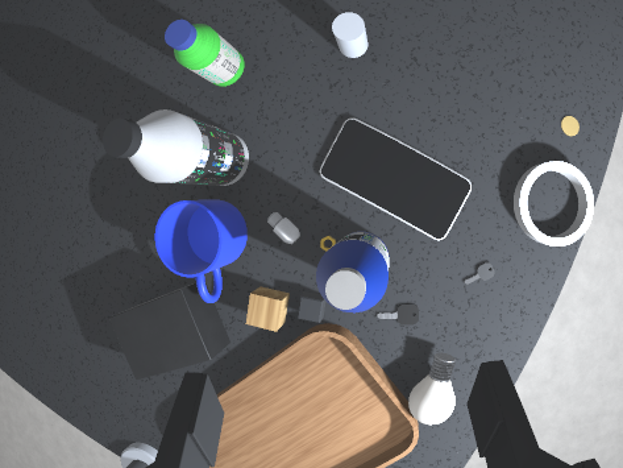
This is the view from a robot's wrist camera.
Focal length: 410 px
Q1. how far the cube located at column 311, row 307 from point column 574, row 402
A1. 1.370 meters

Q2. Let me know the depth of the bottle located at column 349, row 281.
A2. 0.300 meters

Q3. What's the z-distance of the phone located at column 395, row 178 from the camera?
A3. 0.440 meters

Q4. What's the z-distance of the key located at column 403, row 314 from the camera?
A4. 0.456 meters

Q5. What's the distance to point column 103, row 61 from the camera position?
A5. 0.511 meters

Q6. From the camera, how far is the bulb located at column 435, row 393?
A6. 0.412 meters

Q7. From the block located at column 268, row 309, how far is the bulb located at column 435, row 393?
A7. 0.211 meters

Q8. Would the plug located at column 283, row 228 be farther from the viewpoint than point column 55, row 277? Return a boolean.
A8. false

